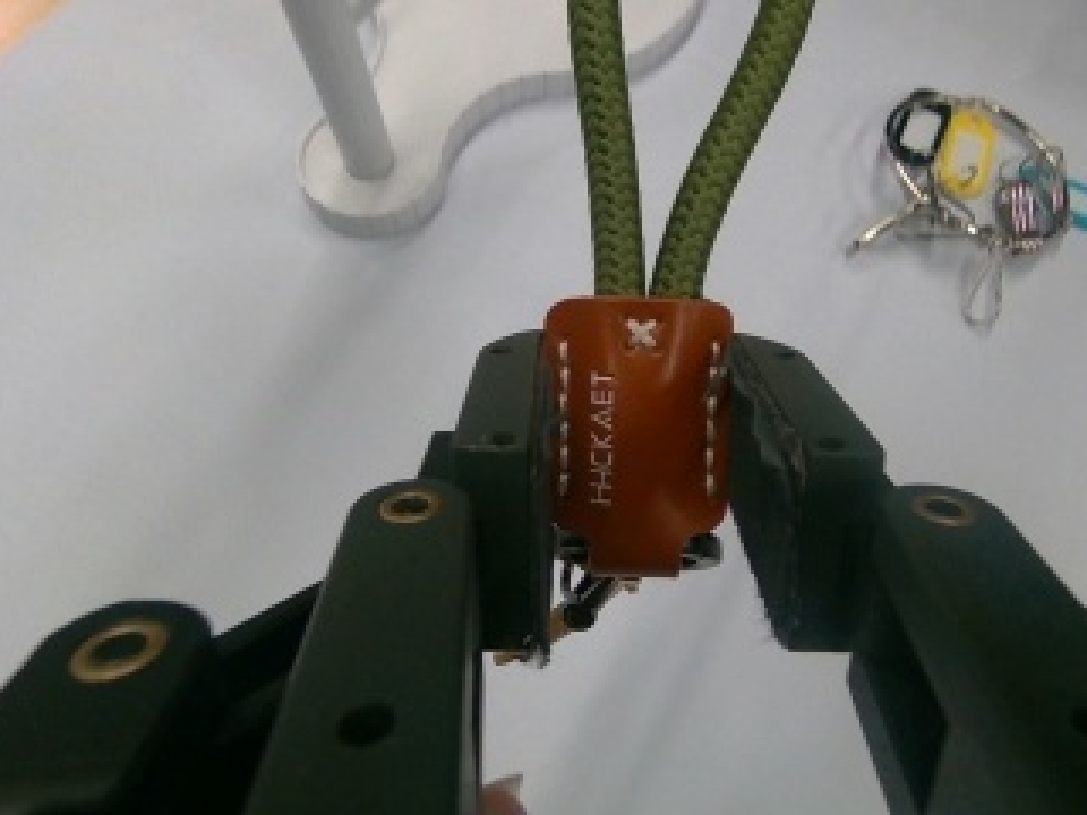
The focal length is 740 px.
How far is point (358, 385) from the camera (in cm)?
28.0
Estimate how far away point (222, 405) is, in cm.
27.4
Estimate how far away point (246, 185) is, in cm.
30.6
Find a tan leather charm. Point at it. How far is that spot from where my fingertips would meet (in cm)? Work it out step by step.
Where the fingertips would meet: pixel (623, 376), depth ≈ 10.8 cm
Tan leather charm: pixel (633, 351), depth ≈ 9.7 cm
Forward = object depth - fingertip depth = 9.7 - 10.8 = -1.1 cm
Right of the fingertips ≈ 0.1 cm
Down from the fingertips ≈ -0.3 cm
Distance = √(forward² + right² + down²) = √((-1.1)² + 0.1² + (-0.3)²) = 1.1 cm
